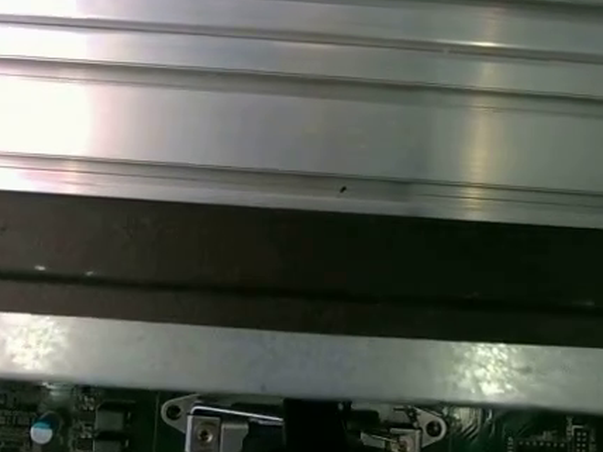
1. Find the distance between the point at 596,171 and the camera. [cm]
23.7 centimetres
2. distance from camera to the point at 135,38? [cm]
21.9 centimetres
3. What's the z-distance of the point at 131,118 from the camera? [cm]
22.4 centimetres
4. What distance is the point at 313,102 from the camera at? [cm]
22.9 centimetres
5. Need depth of the point at 303,168 from the camera. [cm]
23.2 centimetres
6. Calculate the distance from the point at 596,171 to the point at 303,168. [cm]
12.3 centimetres
